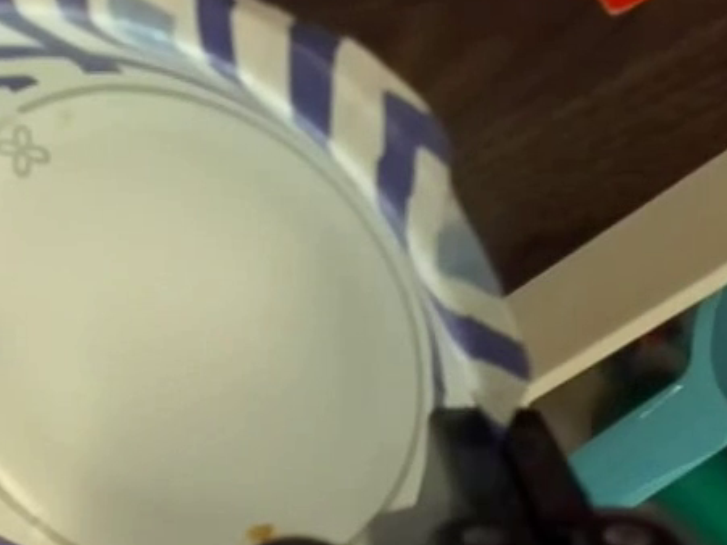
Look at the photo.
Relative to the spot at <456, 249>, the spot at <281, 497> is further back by 5.4 cm.
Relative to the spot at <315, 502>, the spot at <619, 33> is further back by 9.5 cm.
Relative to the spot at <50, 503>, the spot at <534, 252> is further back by 12.0 cm.
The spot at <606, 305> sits 29.9 cm from the camera.
